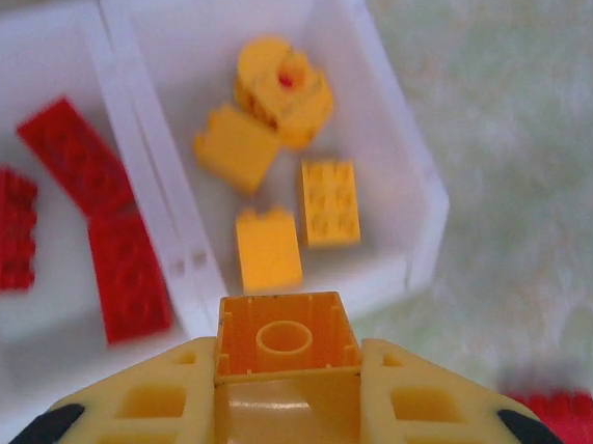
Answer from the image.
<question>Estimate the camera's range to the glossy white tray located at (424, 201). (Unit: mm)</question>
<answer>About 194 millimetres from the camera.</answer>
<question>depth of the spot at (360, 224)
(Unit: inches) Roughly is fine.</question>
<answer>Somewhere near 10 inches.</answer>
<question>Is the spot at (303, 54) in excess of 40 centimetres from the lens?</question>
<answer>nope</answer>
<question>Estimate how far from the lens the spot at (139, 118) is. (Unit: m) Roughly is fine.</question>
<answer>About 0.17 metres from the camera.</answer>
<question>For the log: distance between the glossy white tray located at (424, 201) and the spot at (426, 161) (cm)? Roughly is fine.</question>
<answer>The distance is about 2 centimetres.</answer>
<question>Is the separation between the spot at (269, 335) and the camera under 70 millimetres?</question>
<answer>nope</answer>
